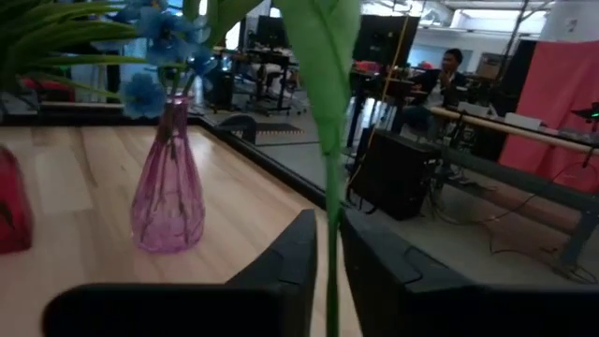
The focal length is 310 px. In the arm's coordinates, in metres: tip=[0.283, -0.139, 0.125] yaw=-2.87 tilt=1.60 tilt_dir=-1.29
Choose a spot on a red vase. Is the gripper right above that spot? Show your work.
Red vase: at (15, 209)
Where the gripper would land: below the picture
Gap right in the picture ≈ -0.228 m
Gap up in the picture ≈ 0.123 m
Picture right, in the arm's axes = (cos(yaw), sin(yaw)) = (cos(-2.87), sin(-2.87)) = (-0.963, -0.268)
Picture up, in the arm's axes = (-sin(yaw), cos(yaw)) = (0.268, -0.963)
Move = gap right × picture right + gap up × picture up = -0.228 × (-0.963, -0.268) + 0.123 × (0.268, -0.963) = (0.253, -0.057) m
Goal = tip + move = (0.283, -0.139) + (0.253, -0.057) = (0.536, -0.196) m
Distance to move = √(0.253² + (-0.057)²) = 0.259 m
Lined up (within 0.02 m)? 0.259 ≥ 0.02, so no
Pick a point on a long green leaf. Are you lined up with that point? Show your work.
Long green leaf: at (36, 75)
Where the gripper would land: below the picture
Gap right in the picture ≈ -0.203 m
Gap up in the picture ≈ 0.125 m
Picture right, in the arm's axes = (cos(yaw), sin(yaw)) = (cos(-2.87), sin(-2.87)) = (-0.963, -0.268)
Picture up, in the arm's axes = (-sin(yaw), cos(yaw)) = (0.268, -0.963)
Move = gap right × picture right + gap up × picture up = -0.203 × (-0.963, -0.268) + 0.125 × (0.268, -0.963) = (0.229, -0.066) m
Goal = tip + move = (0.283, -0.139) + (0.229, -0.066) = (0.512, -0.205) m
Distance to move = √(0.229² + (-0.066)²) = 0.238 m
Lined up (within 0.02 m)? 0.238 ≥ 0.02, so no
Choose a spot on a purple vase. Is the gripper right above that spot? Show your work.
Purple vase: at (167, 209)
Where the gripper would land: below the picture
Gap right in the picture ≈ -0.119 m
Gap up in the picture ≈ 0.154 m
Picture right, in the arm's axes = (cos(yaw), sin(yaw)) = (cos(-2.87), sin(-2.87)) = (-0.963, -0.268)
Picture up, in the arm's axes = (-sin(yaw), cos(yaw)) = (0.268, -0.963)
Move = gap right × picture right + gap up × picture up = -0.119 × (-0.963, -0.268) + 0.154 × (0.268, -0.963) = (0.156, -0.116) m
Goal = tip + move = (0.283, -0.139) + (0.156, -0.116) = (0.439, -0.255) m
Distance to move = √(0.156² + (-0.116)²) = 0.194 m
Lined up (within 0.02 m)? 0.194 ≥ 0.02, so no
